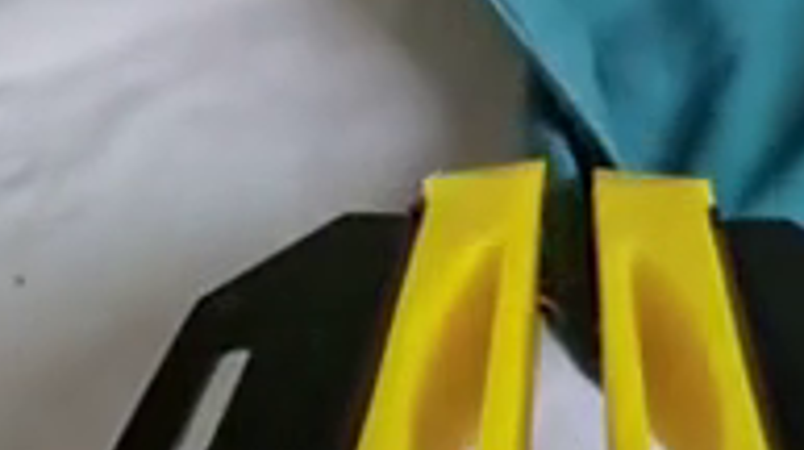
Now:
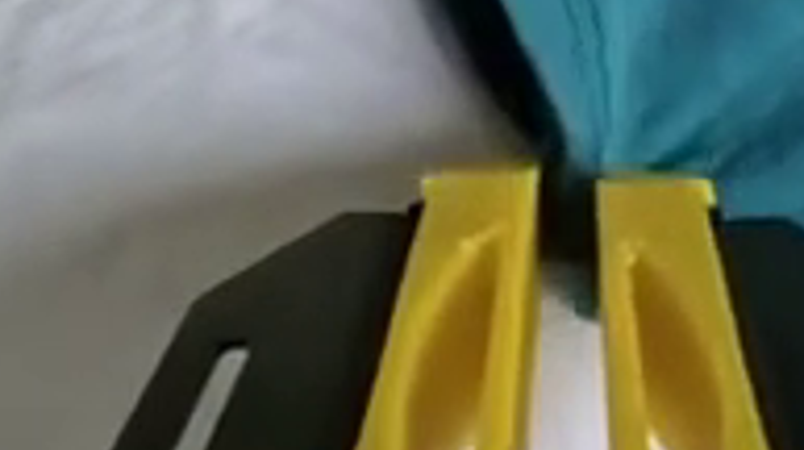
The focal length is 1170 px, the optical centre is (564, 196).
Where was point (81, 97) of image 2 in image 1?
out of view
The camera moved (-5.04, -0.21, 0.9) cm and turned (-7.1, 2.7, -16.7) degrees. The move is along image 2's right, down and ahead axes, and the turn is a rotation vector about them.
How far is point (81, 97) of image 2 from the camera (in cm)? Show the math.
In image 1: out of view, so can't triangulate
Depth by eye ≈ 25.6 cm
